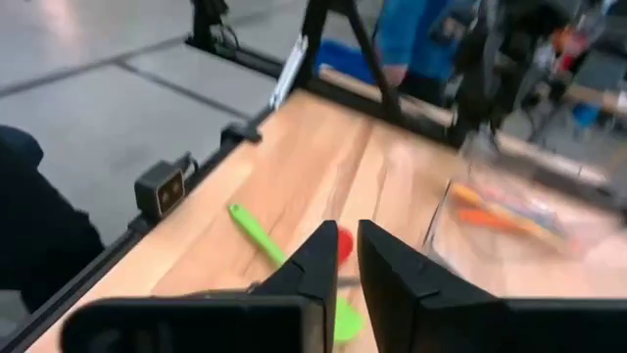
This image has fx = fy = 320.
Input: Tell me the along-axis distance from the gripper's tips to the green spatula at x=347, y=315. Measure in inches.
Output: That'd be 5.6 in.
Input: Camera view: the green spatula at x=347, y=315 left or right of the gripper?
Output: Right, as far as I can tell.
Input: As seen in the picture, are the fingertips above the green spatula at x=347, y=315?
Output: Yes.
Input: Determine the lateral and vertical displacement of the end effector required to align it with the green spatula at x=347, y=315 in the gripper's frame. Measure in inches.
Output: It's 0.8 in right and 6.9 in down.
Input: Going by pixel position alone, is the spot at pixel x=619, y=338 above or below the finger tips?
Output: The spot at pixel x=619, y=338 appears below the finger tips in the image.
